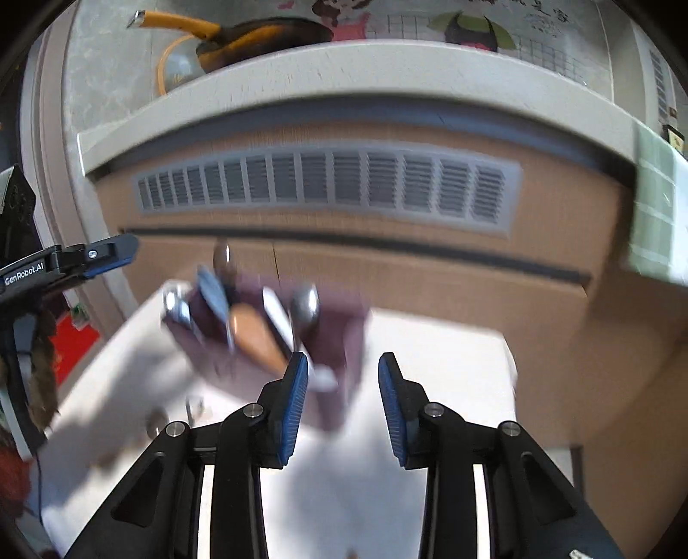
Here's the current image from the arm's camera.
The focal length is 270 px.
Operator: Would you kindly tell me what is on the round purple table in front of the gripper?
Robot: The table is actually white rather than purple and has straight edges, and a container of utensils is on it.
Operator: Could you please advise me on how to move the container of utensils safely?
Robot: Please keep it upright and hold it firmly on both sides so that the utensils don't spill out.
Operator: in the picture how much farther away point (x=188, y=263) is than the pale countertop at (x=344, y=64)
Robot: roughly 24.2 cm
Operator: From where this photo was taken, how far away is the blurred metal spoon at (x=306, y=306)?
Robot: roughly 22.2 cm
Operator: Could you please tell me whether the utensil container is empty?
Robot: No, there are several utensils standing in it.
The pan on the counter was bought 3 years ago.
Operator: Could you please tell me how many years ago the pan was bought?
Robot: The pan was bought 3 years ago.
